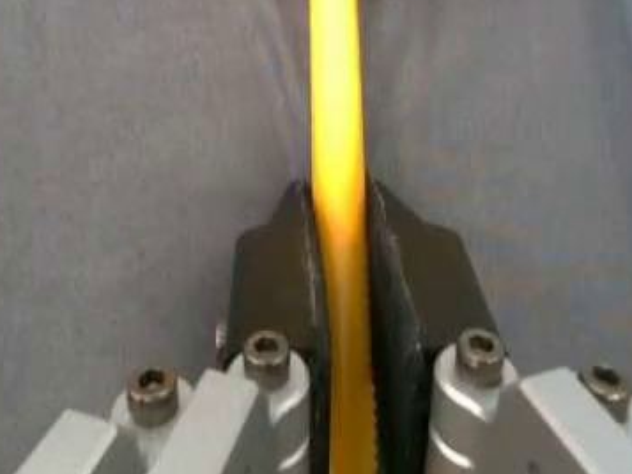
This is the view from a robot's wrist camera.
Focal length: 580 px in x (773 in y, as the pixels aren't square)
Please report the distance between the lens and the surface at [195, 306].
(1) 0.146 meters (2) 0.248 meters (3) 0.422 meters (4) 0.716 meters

1

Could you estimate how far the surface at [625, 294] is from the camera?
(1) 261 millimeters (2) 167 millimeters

2

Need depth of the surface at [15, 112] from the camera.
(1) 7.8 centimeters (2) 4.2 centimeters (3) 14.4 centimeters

3

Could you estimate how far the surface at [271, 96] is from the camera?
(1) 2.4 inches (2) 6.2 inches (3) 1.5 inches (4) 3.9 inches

2

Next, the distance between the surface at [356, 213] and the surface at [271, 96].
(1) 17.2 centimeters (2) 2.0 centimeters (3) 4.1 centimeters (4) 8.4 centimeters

3

